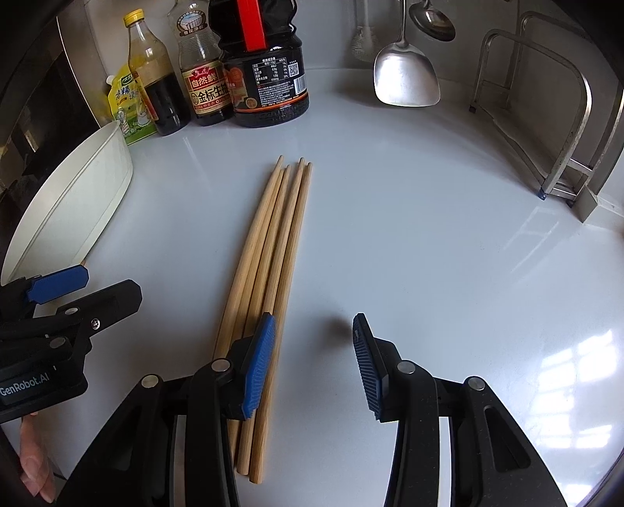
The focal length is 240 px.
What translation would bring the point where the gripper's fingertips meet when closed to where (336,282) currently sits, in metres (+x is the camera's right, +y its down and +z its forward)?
(0.013, -0.027, 0.016)

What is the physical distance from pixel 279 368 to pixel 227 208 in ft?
0.441

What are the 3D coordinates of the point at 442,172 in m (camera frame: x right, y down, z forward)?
(0.122, -0.088, 0.191)

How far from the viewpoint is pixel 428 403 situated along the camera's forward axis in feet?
0.190

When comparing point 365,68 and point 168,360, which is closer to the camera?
point 168,360

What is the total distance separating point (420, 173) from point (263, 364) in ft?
0.651

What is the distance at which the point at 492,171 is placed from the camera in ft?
0.629

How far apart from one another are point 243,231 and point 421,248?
0.419ft

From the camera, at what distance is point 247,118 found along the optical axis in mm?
247

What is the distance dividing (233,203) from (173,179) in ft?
0.351

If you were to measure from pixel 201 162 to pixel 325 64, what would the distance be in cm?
24.9

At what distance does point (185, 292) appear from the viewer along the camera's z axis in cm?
15.0

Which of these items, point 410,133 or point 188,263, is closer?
point 188,263

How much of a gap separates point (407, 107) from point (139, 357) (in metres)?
0.411

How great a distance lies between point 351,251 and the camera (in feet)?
0.510

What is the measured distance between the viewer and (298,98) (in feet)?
0.786

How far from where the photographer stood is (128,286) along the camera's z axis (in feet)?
0.324

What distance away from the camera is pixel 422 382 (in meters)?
0.067

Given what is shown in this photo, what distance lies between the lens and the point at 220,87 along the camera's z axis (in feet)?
0.801

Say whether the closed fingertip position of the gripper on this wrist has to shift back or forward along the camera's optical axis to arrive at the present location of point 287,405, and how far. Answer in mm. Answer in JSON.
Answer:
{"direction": "back", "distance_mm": 18}

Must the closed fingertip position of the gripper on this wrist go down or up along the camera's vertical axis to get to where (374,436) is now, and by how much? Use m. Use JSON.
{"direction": "down", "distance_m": 0.051}

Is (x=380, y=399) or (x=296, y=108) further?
(x=296, y=108)

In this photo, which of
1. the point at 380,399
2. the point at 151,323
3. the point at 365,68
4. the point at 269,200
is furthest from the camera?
the point at 365,68

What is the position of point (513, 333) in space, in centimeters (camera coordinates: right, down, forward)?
(13.2, 4.5, 11.3)

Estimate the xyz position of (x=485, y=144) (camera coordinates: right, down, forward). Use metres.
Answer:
(0.222, -0.157, 0.220)

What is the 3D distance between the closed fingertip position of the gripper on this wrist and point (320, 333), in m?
0.003

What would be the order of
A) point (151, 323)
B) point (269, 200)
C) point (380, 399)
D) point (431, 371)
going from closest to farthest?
1. point (380, 399)
2. point (431, 371)
3. point (151, 323)
4. point (269, 200)
